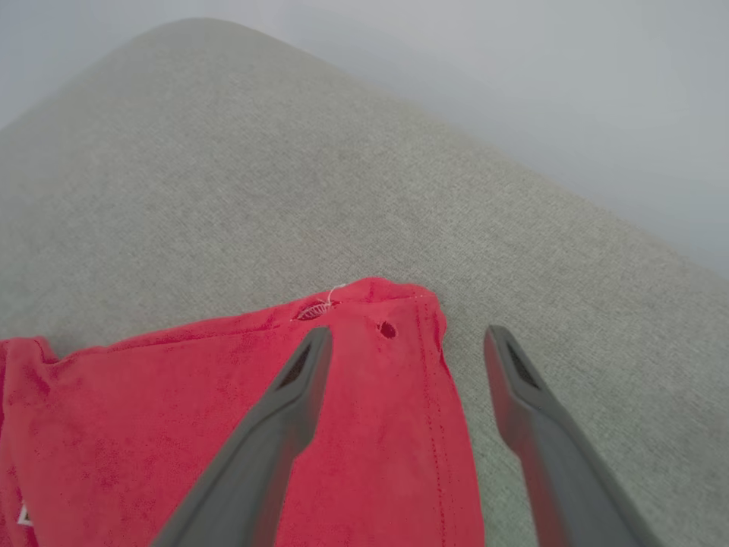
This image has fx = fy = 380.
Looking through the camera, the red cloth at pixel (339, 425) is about 19.7 cm away.
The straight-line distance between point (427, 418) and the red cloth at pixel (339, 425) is 4.6 cm.
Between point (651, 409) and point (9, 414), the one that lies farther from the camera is point (9, 414).
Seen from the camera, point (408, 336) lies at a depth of 21.2 cm.
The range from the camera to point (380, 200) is 26.7 cm.
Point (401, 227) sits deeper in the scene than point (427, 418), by 6.0 cm.
